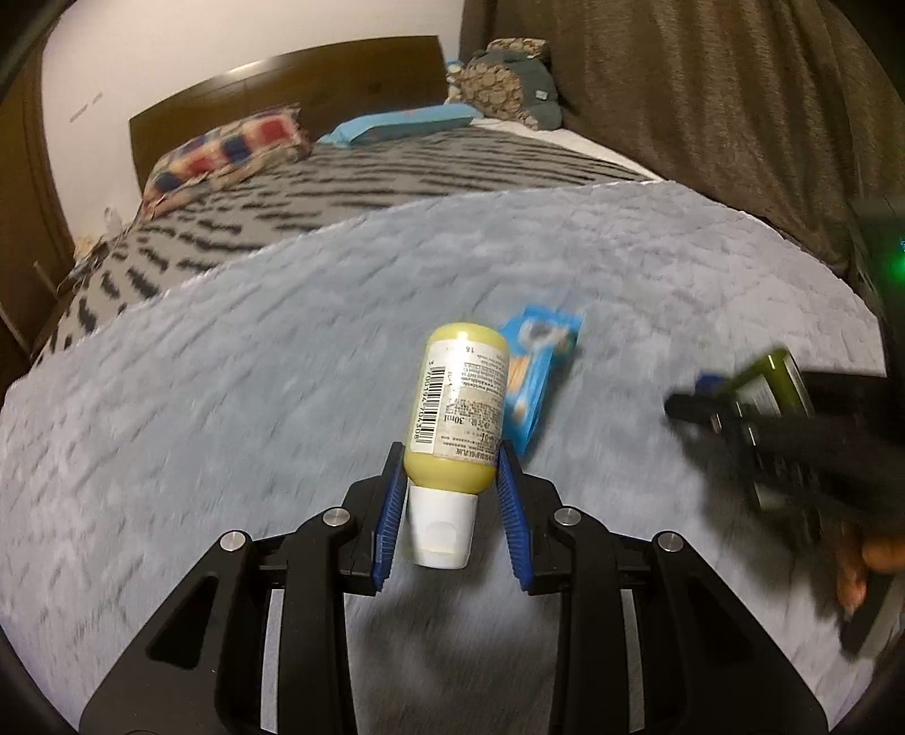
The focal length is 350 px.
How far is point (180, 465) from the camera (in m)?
0.166
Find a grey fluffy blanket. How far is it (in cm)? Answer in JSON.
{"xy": [237, 399], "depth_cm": 20.4}
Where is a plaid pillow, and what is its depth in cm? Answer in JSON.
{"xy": [271, 136], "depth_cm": 83.8}
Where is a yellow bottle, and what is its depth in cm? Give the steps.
Pixel: (457, 414)
Edges: (408, 438), (496, 452)
Size in the image = √((496 − 408)² + (452 − 438)²) = 89 px
True size ≈ 2.7 cm
Depth = focal length × true size ÷ size in the image = 350 × 2.7 ÷ 89 = 10.6 cm
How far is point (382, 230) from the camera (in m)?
0.364
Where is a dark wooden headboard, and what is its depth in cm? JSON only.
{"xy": [337, 82], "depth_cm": 105.2}
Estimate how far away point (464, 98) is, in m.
1.226
